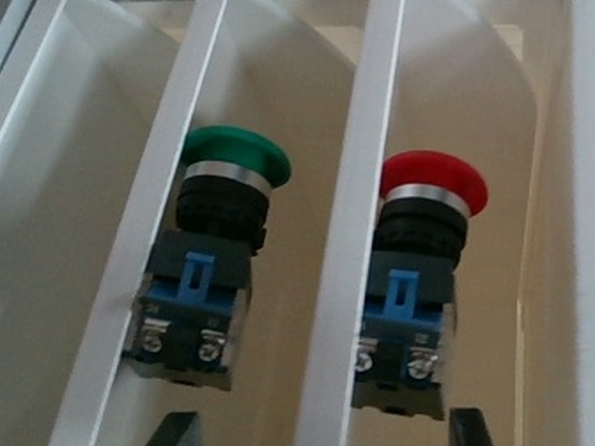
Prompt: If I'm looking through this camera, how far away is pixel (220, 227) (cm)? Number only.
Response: 21.6

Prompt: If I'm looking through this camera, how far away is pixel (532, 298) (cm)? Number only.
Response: 23.1

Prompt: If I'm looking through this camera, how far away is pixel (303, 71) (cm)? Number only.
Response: 26.2

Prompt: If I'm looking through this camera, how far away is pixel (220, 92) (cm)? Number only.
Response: 24.5

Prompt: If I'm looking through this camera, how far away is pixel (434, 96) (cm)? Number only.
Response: 24.3

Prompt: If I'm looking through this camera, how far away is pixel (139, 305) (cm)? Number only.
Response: 20.1

